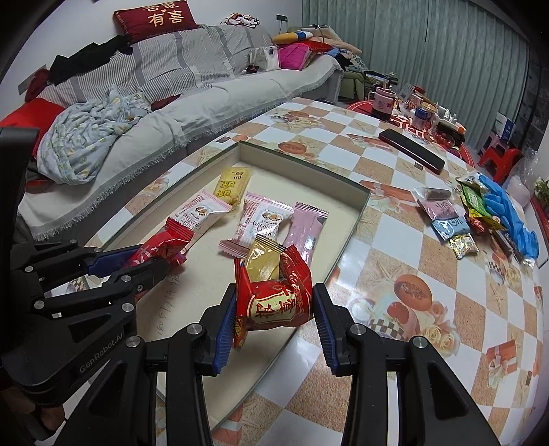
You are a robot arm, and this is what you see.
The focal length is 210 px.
* **the gold label @ (275, 304) range from camera:** 9.3 cm
* **the grey sofa @ (206, 103) range from camera:** 88.5 cm
* **the dark phone-like slab @ (412, 148) range from camera:** 36.6 cm
* **pixel (176, 133) range from camera:** 79.7 cm
* **pixel (284, 131) range from camera:** 38.9 cm
